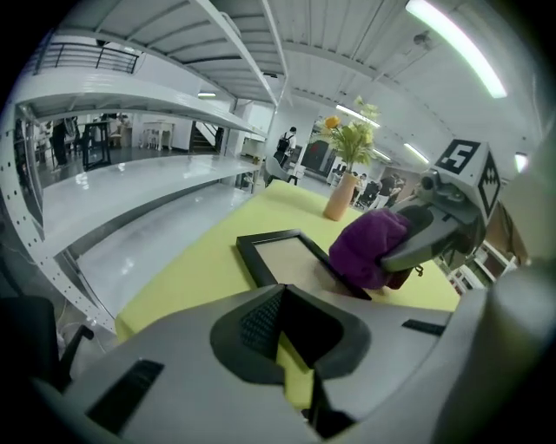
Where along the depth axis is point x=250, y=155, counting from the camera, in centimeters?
About 465.1 centimeters
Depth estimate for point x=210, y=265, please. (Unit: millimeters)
About 137 millimeters
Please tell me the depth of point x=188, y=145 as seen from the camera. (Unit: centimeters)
About 259.6 centimeters
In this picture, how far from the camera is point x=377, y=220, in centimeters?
About 11.9 centimeters
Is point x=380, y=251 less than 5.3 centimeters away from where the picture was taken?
No
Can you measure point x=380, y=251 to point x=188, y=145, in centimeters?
About 395.0 centimeters
